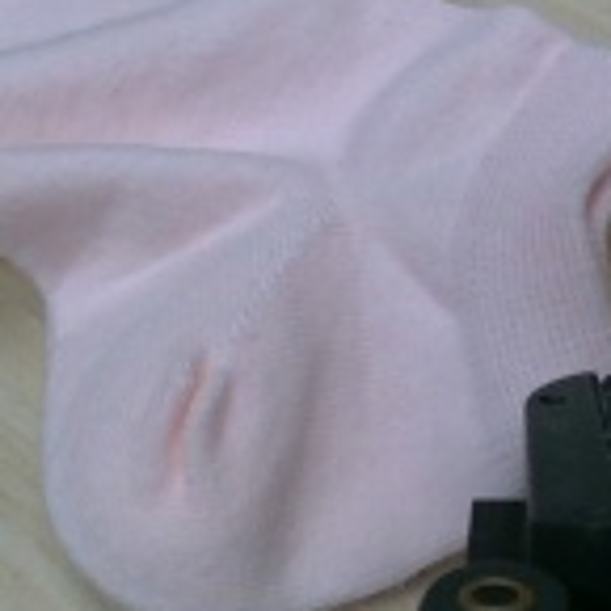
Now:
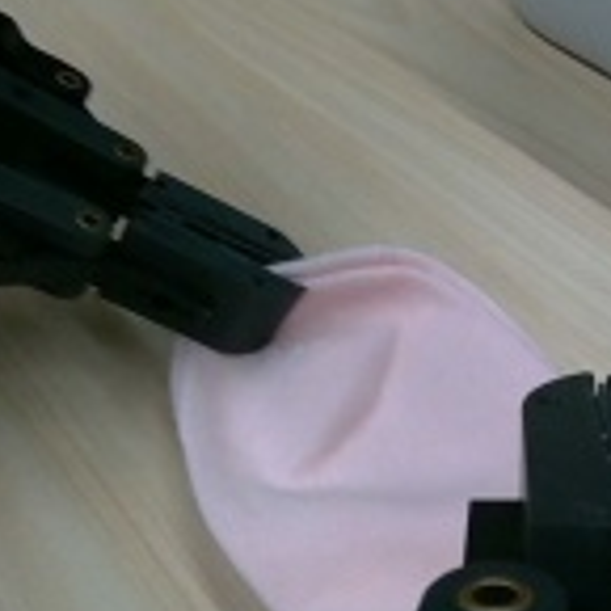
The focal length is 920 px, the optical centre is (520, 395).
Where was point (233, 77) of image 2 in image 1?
out of view
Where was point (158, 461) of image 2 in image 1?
out of view
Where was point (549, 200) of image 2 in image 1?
out of view
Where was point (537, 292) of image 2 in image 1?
out of view
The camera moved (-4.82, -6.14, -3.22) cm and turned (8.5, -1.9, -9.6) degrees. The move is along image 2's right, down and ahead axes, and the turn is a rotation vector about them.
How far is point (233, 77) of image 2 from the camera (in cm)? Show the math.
In image 1: out of view, so can't triangulate
Depth: about 29.0 cm
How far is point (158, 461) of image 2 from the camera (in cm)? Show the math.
In image 1: out of view, so can't triangulate
Depth: about 20.7 cm
